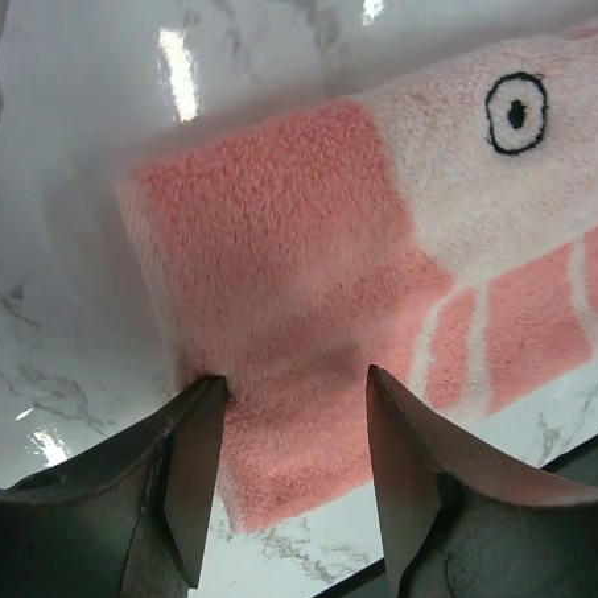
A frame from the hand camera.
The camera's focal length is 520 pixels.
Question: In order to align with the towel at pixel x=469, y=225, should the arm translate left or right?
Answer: Right.

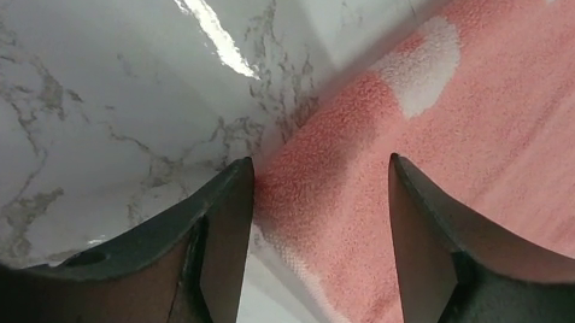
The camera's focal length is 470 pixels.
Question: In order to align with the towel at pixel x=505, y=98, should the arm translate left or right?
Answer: Right.

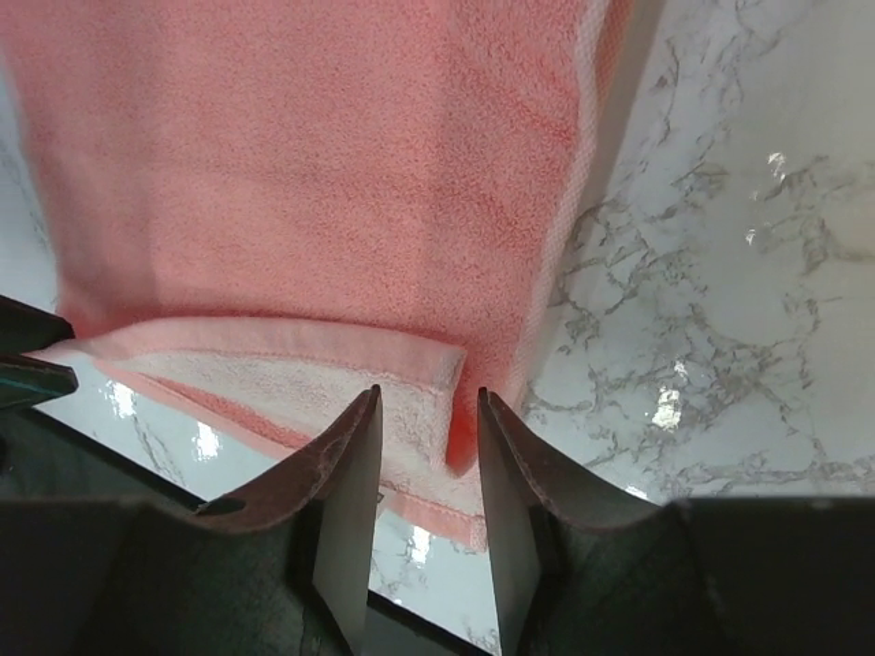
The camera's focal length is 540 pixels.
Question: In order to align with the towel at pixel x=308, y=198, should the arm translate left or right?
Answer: Left.

